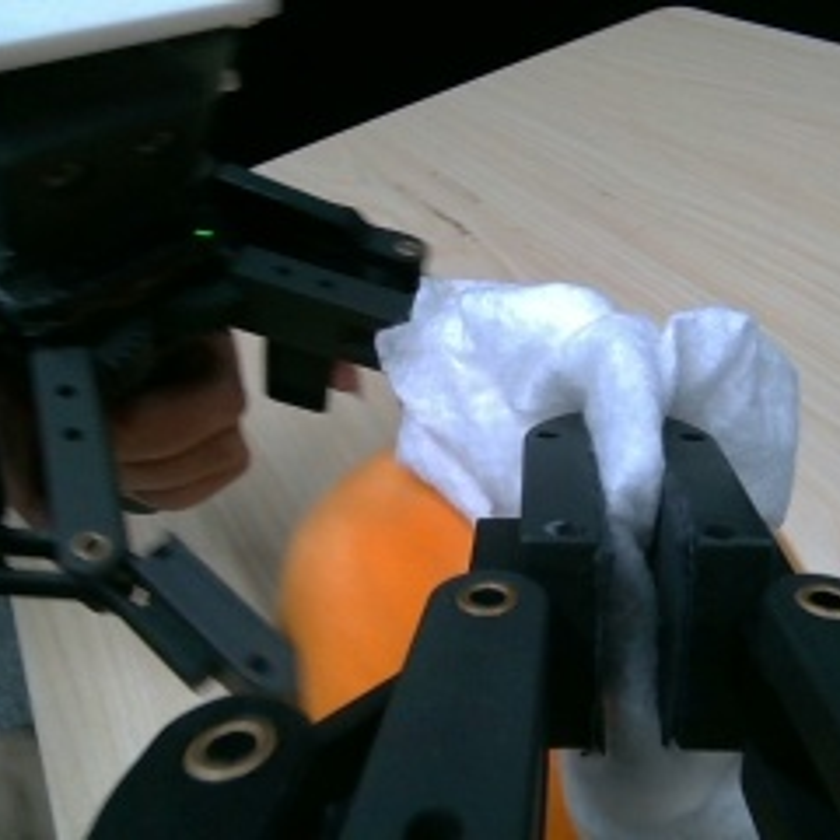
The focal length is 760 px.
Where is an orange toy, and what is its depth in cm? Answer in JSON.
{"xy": [383, 540], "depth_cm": 13.0}
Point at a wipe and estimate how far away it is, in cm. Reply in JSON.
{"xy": [512, 355], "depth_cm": 12.3}
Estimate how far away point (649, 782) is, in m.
0.087
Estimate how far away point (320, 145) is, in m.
0.546
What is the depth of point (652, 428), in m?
0.094
